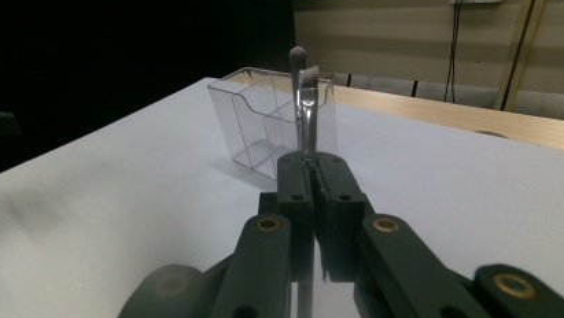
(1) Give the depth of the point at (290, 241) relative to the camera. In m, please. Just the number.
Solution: 0.064
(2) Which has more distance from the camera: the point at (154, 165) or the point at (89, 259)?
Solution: point at (154, 165)
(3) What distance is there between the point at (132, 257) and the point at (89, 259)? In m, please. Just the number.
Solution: 0.044
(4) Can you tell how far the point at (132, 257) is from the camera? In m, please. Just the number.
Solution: 0.276
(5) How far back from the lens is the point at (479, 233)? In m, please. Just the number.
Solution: 0.234
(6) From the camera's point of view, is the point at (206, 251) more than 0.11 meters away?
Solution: yes
